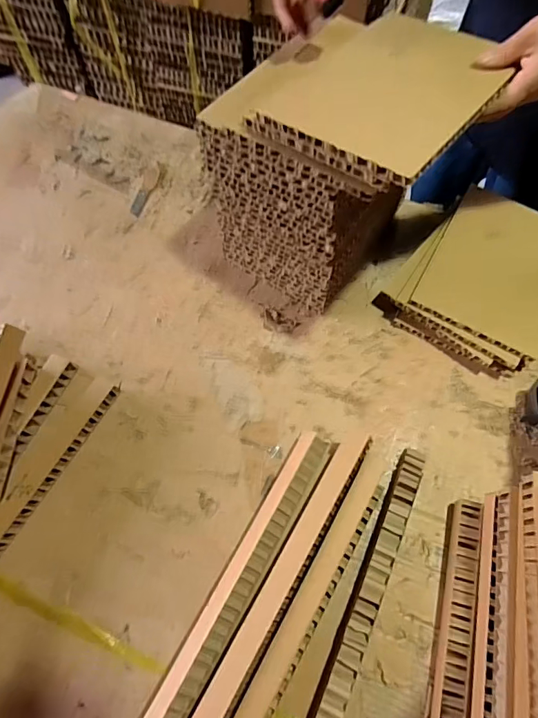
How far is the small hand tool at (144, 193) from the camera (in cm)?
73.8
